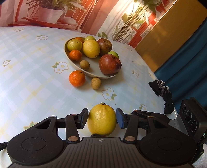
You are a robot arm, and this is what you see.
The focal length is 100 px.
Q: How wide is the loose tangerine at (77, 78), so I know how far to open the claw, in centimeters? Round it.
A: Roughly 4 cm
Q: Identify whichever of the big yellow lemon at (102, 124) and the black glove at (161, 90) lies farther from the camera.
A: The black glove
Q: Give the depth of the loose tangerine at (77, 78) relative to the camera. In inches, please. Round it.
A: Roughly 8 in
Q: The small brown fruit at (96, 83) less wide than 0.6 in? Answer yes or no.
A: No
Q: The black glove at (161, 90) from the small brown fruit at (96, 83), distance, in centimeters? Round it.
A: Roughly 36 cm
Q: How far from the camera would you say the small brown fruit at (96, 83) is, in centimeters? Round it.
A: Roughly 23 cm
